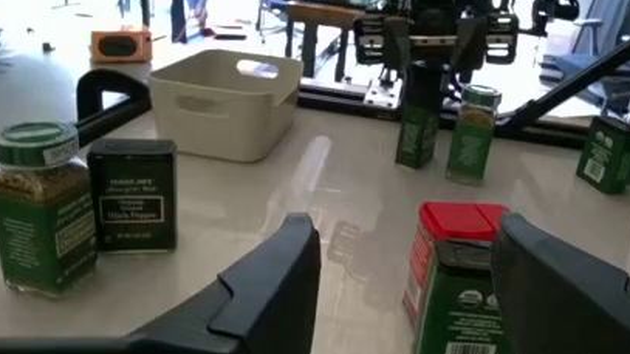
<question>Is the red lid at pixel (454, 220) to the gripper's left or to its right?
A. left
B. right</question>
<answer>B</answer>
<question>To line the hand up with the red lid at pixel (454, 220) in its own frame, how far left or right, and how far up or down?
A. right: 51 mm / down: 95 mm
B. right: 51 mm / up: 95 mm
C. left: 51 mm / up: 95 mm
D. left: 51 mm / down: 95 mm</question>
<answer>A</answer>
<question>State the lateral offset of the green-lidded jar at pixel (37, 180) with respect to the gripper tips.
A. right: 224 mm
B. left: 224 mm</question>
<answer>B</answer>
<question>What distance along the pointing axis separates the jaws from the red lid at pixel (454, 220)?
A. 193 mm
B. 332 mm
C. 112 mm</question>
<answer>A</answer>
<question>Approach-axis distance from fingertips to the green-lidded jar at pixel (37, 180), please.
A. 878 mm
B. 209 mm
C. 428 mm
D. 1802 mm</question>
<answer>B</answer>
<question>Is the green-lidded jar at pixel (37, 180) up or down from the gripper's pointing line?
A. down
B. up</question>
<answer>A</answer>
